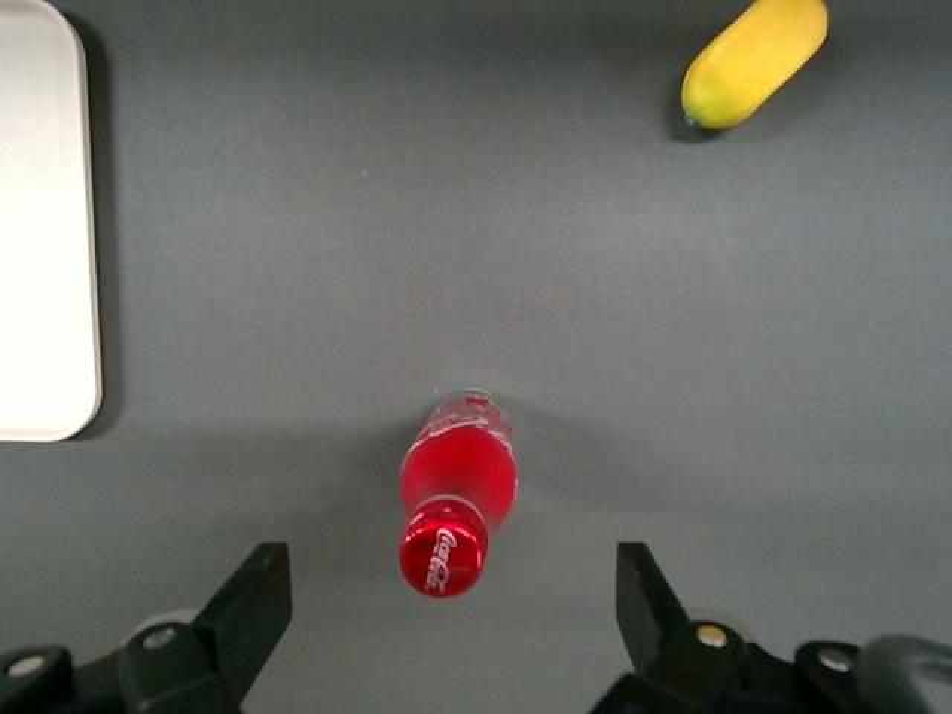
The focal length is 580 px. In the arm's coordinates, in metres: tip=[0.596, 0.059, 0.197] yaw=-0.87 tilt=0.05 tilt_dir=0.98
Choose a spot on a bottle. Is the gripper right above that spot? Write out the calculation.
Bottle: pixel (452, 493)
Spot straight below the gripper: (452, 528)
Error right in the image ≈ -0.001 m
Error up in the image ≈ 0.003 m
Image right, in the arm's axes = (cos(yaw), sin(yaw)) = (cos(-0.87), sin(-0.87)) = (0.645, -0.764)
Image up, in the arm's axes = (-sin(yaw), cos(yaw)) = (0.764, 0.645)
Move = error right * image right + error up * image up = -0.001 * (0.645, -0.764) + 0.003 * (0.764, 0.645) = (0.002, 0.003) m
New position = tip + move = (0.596, 0.059) + (0.002, 0.003) = (0.598, 0.062) m
Distance to move = sqrt(0.002^2 + 0.003^2) = 0.004 m
Lined up (within 0.02 m)? 0.004 < 0.02, so yes
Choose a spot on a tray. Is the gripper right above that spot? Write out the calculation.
Tray: pixel (46, 223)
Spot straight below the gripper: (452, 528)
Error right in the image ≈ -0.262 m
Error up in the image ≈ 0.125 m
Image right, in the arm's axes = (cos(yaw), sin(yaw)) = (cos(-0.87), sin(-0.87)) = (0.645, -0.764)
Image up, in the arm's axes = (-sin(yaw), cos(yaw)) = (0.764, 0.645)
Move = error right * image right + error up * image up = -0.262 * (0.645, -0.764) + 0.125 * (0.764, 0.645) = (-0.073, 0.281) m
New position = tip + move = (0.596, 0.059) + (-0.073, 0.281) = (0.523, 0.340) m
Distance to move = sqrt((-0.073)^2 + 0.281^2) = 0.290 m
Lined up (within 0.02 m)? 0.290 >= 0.02, so no
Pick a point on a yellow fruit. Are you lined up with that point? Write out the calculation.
Yellow fruit: pixel (754, 61)
Spot straight below the gripper: (452, 528)
Error right in the image ≈ 0.150 m
Error up in the image ≈ 0.192 m
Image right, in the arm's axes = (cos(yaw), sin(yaw)) = (cos(-0.87), sin(-0.87)) = (0.645, -0.764)
Image up, in the arm's axes = (-sin(yaw), cos(yaw)) = (0.764, 0.645)
Move = error right * image right + error up * image up = 0.150 * (0.645, -0.764) + 0.192 * (0.764, 0.645) = (0.243, 0.009) m
New position = tip + move = (0.596, 0.059) + (0.243, 0.009) = (0.839, 0.068) m
Distance to move = sqrt(0.243^2 + 0.009^2) = 0.243 m
Lined up (within 0.02 m)? 0.243 >= 0.02, so no
